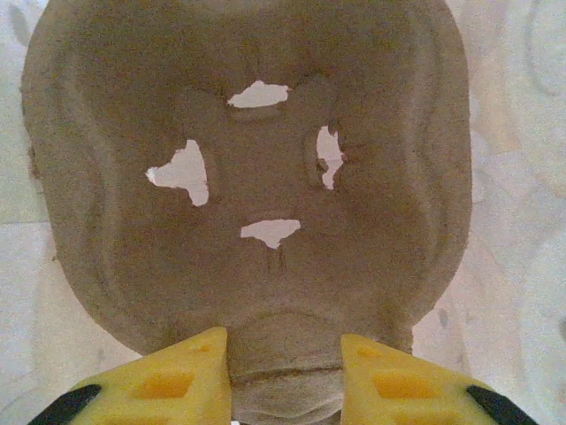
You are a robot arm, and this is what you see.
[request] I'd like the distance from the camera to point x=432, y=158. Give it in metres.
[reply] Its depth is about 0.090 metres.
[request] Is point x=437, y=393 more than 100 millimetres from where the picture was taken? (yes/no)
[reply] no
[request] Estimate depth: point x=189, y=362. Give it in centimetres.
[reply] It's about 7.2 centimetres away.
